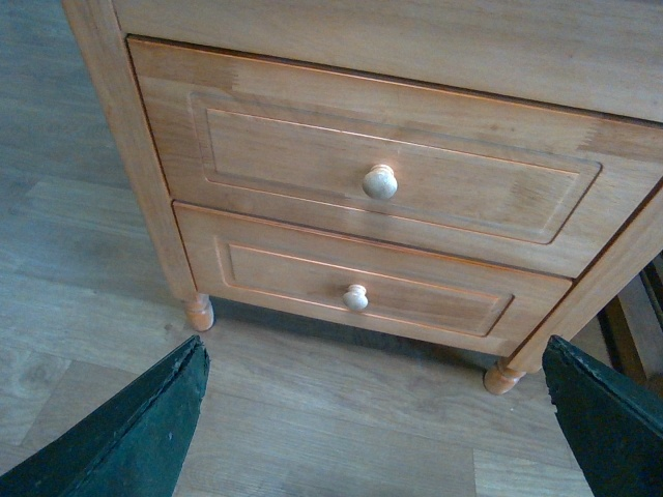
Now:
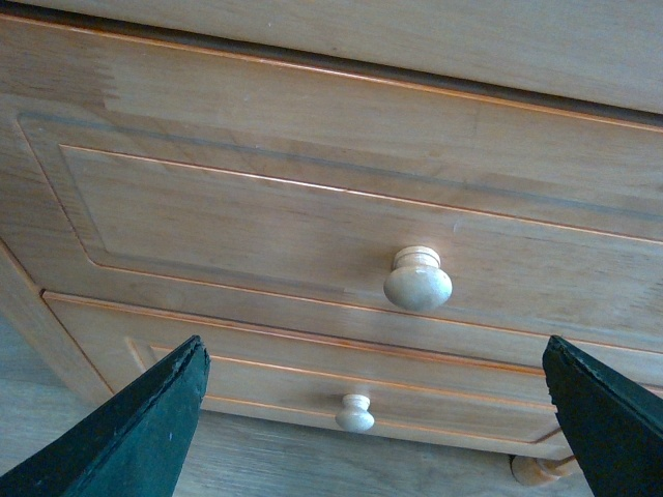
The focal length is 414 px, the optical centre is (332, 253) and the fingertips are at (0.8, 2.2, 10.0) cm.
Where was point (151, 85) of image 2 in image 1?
[254, 78]
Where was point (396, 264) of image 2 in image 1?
[370, 174]
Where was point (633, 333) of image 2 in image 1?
[513, 226]
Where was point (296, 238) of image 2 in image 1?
[318, 160]
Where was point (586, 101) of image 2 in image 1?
[444, 84]
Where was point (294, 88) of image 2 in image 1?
[316, 80]
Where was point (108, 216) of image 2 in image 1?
[221, 148]
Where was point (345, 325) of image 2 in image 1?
[346, 222]
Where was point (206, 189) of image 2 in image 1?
[274, 131]
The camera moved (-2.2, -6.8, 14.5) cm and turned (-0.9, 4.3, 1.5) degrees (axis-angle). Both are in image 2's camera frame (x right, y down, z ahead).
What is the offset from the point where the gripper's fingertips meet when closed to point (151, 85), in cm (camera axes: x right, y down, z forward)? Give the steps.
Same point in image 1: (254, 78)
Lens distortion: small
Corrected for the turn = (254, 78) rotated by (0.9, -4.3, -1.5) degrees = (216, 70)
Parallax in x = 216 − 151 = 65 px
Pixels from centre = 216 − 332 = -116 px
Depth = (focal length × move right − pixels from centre × move ahead) ÷ parallax = (414 × (-2.2) − (-116) × 14.5) ÷ 65 = (-910.8 − (-1682)) ÷ 65 = 771.2 ÷ 65 = 11.9 cm
Right of the camera = (x − centre x) × depth ÷ focal length = (151 − 332) × 11.9 ÷ 414 = -5.2 cm
Down from the camera = (y − centre y) × depth ÷ focal length = (85 − 253) × 11.9 ÷ 414 = -4.8 cm
From the fingertips = (right, down, depth) − fingertips = (-5.2, -4.8, 11.9) − (0.8, 2.2, 10.0) = (-6.0, -7.0, 1.9) cm
If I closed now, would that point be between the fingertips? no
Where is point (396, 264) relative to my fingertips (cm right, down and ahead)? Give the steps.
Same point in image 1: (370, 174)
Lens distortion: small
Corrected for the turn = (370, 174) rotated by (0.9, -4.3, -1.5) degrees = (337, 167)
Parallax in y = 167 − 264 = -97 px
Pixels from centre = 167 − 253 = -86 px
Depth = (focal length × move down − pixels from centre × move ahead) ÷ parallax = (414 × (-6.8) − (-86) × 14.5) ÷ (-97) = (-2815.2 − (-1247)) ÷ (-97) = -1568.2 ÷ (-97) = 16.2 cm
Right of the camera = (x − centre x) × depth ÷ focal length = (396 − 332) × 16.2 ÷ 414 = 2.5 cm
Down from the camera = (y − centre y) × depth ÷ focal length = (264 − 253) × 16.2 ÷ 414 = 0.4 cm
From the fingertips = (right, down, depth) − fingertips = (2.5, 0.4, 16.2) − (0.8, 2.2, 10.0) = (1.7, -1.8, 6.2) cm
If I closed now, would that point be between the fingertips? no
